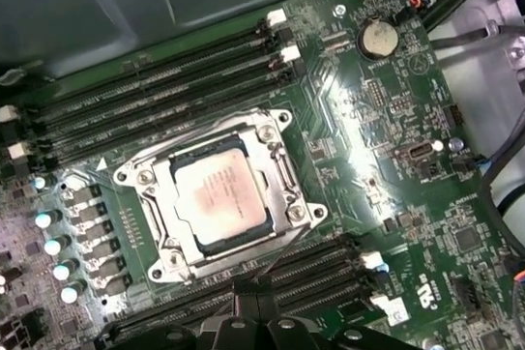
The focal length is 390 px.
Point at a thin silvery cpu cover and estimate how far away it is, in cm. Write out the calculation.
Pixel: (219, 128)
Endpoints: (148, 222), (292, 166)
Apparent size = √((292 - 148)² + (222 - 166)²) = 155 px
Actual size ≈ 8.3 cm
Depth = focal length × actual size / apparent size = 390 × 8.3 / 155 = 20.9 cm
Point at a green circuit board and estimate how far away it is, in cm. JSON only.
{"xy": [389, 161], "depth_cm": 21.5}
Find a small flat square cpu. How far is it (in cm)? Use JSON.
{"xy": [217, 196], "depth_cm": 20.2}
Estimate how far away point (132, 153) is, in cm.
21.0
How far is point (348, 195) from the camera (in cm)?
21.3
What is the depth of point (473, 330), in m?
0.212
